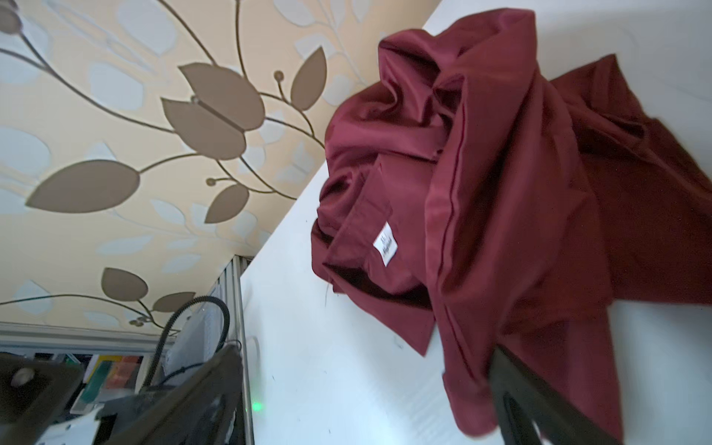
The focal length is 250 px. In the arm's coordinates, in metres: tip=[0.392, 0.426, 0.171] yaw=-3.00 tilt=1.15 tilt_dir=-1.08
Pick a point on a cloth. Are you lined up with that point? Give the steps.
Cloth: pixel (582, 183)
Where the gripper would land if lowered vertically: (477, 370)
Gap right in the image ≈ 0.108 m
Gap up in the image ≈ 0.104 m
Image right, in the arm's axes = (cos(yaw), sin(yaw)) = (cos(-3.00), sin(-3.00)) = (-0.990, -0.141)
Image up, in the arm's axes = (-sin(yaw), cos(yaw)) = (0.141, -0.990)
Move = gap right × image right + gap up × image up = 0.108 × (-0.990, -0.141) + 0.104 × (0.141, -0.990) = (-0.092, -0.118) m
New position = tip + move = (0.392, 0.426) + (-0.092, -0.118) = (0.300, 0.308) m
Length of the move = √((-0.092)² + (-0.118)²) = 0.150 m
Lined up (within 0.02 m)? 0.150 ≥ 0.02, so no
